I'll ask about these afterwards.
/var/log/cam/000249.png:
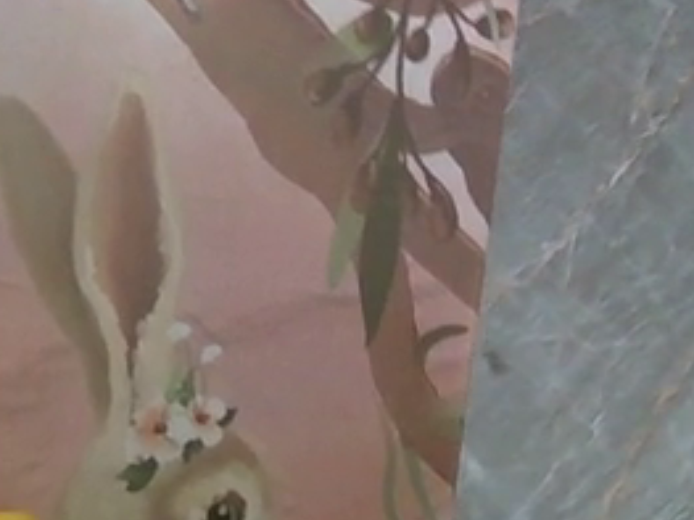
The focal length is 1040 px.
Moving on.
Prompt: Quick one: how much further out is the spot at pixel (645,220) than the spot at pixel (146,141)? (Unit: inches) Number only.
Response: 5.5

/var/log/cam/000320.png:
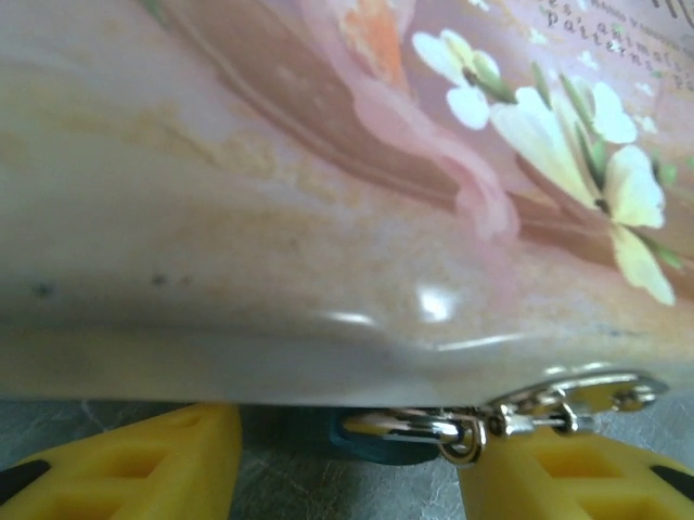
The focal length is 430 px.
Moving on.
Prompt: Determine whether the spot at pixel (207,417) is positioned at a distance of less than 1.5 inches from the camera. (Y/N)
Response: N

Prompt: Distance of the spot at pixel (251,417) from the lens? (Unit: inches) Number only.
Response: 4.0

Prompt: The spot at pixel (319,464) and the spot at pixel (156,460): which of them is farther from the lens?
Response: spot at pixel (319,464)

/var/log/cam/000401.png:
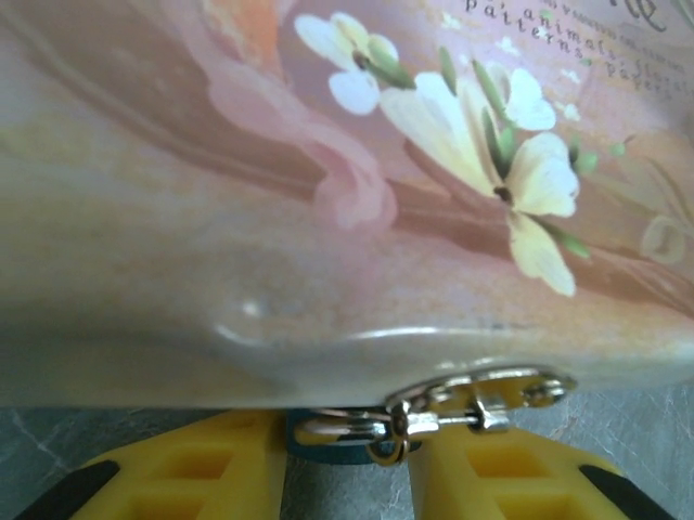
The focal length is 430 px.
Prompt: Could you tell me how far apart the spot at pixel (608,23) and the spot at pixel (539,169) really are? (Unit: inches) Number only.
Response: 1.9

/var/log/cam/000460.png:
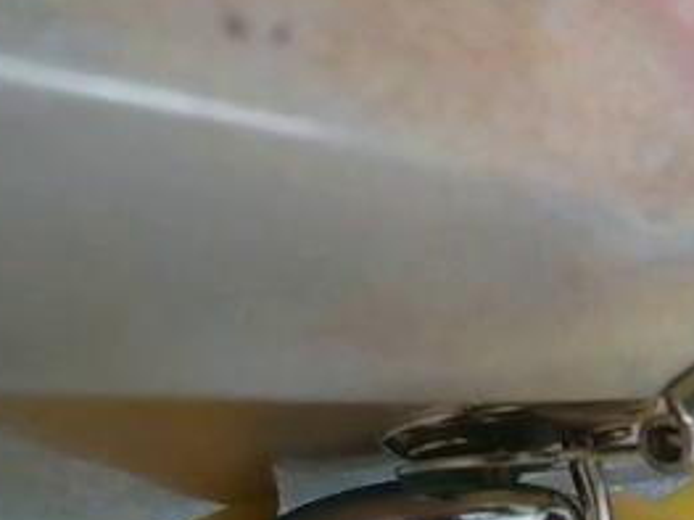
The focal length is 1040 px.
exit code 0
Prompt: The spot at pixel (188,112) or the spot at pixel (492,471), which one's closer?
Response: spot at pixel (188,112)

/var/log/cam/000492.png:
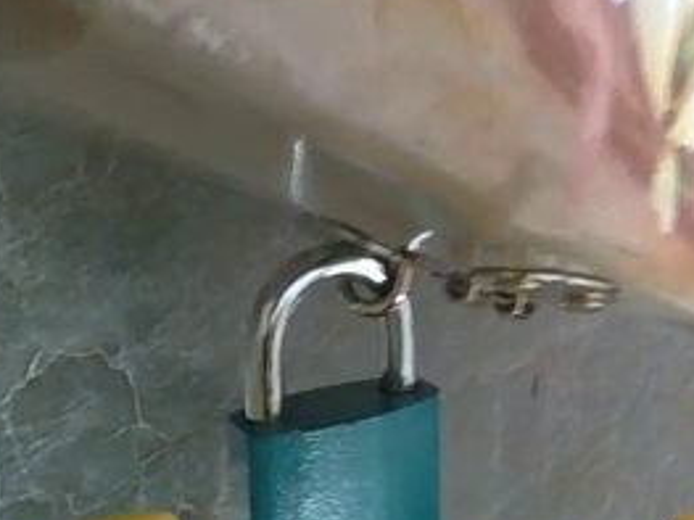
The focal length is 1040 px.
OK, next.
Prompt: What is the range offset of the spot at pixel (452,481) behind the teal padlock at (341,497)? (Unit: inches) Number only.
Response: 5.6

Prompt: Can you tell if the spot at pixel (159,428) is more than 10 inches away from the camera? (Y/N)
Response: N

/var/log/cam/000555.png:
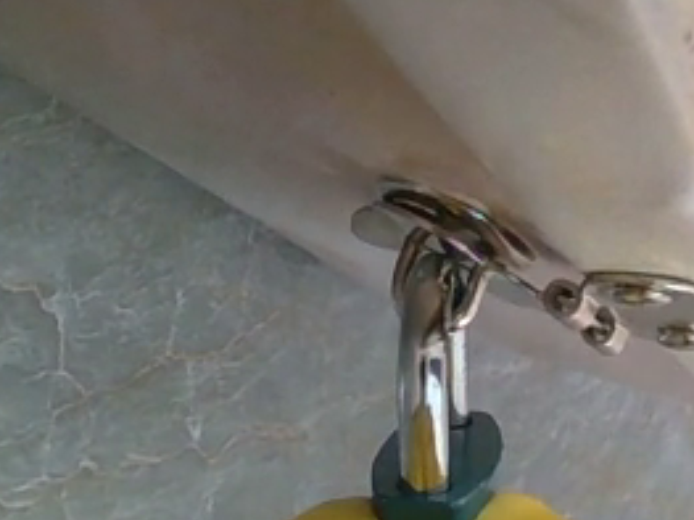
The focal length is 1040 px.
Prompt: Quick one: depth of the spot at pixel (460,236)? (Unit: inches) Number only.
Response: 3.6

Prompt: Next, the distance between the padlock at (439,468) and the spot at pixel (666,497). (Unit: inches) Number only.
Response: 18.0

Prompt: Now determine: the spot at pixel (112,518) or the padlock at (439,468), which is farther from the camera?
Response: spot at pixel (112,518)

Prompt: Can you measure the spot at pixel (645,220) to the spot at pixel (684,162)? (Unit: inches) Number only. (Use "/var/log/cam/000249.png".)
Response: 0.8

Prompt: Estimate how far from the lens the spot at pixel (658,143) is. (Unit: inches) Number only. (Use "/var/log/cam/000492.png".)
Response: 4.4

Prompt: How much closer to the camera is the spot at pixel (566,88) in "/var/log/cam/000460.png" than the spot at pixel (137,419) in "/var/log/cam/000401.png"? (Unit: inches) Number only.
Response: 1.5

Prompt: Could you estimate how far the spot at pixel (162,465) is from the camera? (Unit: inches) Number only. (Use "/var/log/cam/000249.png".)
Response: 4.2

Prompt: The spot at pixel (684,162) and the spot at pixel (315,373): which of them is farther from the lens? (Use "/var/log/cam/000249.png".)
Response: spot at pixel (684,162)

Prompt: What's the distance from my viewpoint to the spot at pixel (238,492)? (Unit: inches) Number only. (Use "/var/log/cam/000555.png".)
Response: 8.6

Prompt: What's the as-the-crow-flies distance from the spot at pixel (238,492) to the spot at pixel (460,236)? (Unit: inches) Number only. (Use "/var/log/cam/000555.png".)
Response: 5.5

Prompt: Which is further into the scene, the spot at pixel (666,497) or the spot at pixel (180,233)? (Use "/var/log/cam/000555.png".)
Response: spot at pixel (666,497)

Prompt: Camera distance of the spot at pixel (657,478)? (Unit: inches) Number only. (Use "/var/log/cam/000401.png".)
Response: 6.3

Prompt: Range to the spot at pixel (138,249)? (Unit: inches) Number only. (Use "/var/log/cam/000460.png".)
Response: 2.0

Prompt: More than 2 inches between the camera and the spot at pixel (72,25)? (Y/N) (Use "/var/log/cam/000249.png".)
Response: Y

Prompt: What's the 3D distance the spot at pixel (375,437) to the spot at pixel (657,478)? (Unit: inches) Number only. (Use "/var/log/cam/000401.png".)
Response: 6.5

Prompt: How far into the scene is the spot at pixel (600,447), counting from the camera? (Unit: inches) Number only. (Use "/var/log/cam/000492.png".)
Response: 13.1

